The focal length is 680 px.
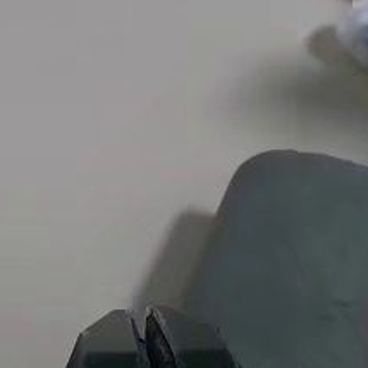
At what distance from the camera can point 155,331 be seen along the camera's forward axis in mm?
82

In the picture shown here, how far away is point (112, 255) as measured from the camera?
0.728 ft

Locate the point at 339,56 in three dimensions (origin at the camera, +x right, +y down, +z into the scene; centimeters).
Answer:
(7.1, -5.9, 34.2)

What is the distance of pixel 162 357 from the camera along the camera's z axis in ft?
0.247

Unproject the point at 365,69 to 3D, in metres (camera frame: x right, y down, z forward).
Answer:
(0.081, -0.051, 0.334)

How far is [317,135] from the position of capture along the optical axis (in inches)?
11.39

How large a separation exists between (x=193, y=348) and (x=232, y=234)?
0.108m

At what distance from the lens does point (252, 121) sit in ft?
0.957

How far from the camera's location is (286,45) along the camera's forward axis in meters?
0.345

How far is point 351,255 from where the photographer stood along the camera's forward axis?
182mm

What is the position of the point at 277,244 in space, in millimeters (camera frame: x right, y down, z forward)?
(24, 16, 181)

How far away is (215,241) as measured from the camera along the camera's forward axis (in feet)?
0.601

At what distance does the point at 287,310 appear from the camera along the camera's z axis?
163 mm
